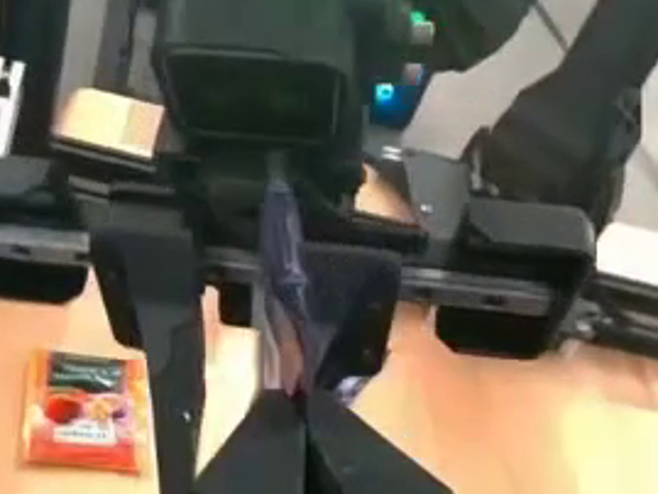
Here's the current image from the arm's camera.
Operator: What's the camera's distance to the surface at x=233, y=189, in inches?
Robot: 8.8 in
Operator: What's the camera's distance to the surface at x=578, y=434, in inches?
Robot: 21.3 in
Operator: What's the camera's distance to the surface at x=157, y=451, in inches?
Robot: 7.4 in
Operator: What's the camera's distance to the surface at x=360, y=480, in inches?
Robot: 3.0 in
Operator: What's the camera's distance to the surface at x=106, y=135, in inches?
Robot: 24.0 in
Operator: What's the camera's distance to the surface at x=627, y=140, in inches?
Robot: 20.7 in
